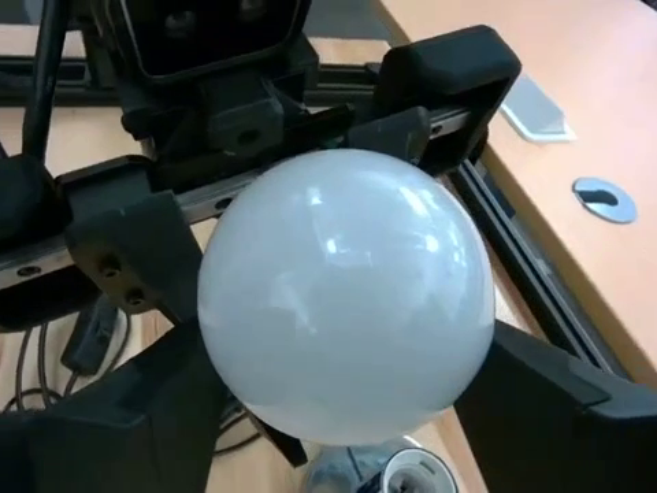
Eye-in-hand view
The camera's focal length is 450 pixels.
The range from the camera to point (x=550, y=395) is 7 cm.
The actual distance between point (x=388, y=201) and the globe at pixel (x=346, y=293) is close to 2 cm.
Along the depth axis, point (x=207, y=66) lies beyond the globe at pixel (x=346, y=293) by 5 cm.
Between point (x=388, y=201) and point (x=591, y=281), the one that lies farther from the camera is point (x=591, y=281).
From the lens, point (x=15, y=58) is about 47 cm away.
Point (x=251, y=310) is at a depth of 7 cm.
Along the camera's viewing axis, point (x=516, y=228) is 51 cm out.
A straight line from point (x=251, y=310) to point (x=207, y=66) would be 8 cm long.
